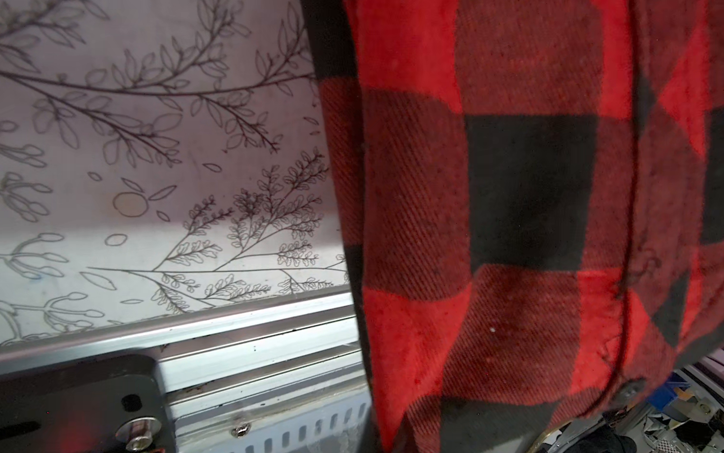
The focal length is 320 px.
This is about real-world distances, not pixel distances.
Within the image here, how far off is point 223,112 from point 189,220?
3.8 cm

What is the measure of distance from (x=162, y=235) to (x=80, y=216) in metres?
0.022

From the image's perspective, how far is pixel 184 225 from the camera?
120 millimetres

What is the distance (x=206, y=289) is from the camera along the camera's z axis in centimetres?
13.7

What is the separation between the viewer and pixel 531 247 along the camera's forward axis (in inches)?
3.49

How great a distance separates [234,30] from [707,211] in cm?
16.2

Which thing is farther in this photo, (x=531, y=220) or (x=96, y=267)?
(x=96, y=267)

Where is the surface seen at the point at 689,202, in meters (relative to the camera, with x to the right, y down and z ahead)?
(0.105, -0.007, 0.094)

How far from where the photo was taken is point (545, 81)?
74mm

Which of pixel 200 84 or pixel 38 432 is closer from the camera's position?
pixel 200 84

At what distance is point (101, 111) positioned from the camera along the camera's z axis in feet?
0.313

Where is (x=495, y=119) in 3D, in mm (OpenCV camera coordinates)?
(32, -23, 74)

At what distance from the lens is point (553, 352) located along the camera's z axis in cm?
9.4

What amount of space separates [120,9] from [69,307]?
9.2cm

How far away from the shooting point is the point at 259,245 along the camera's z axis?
0.446ft

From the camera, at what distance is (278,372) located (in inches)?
7.16

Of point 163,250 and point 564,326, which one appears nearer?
point 564,326

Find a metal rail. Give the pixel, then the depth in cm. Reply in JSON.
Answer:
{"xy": [258, 342], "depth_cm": 16.3}
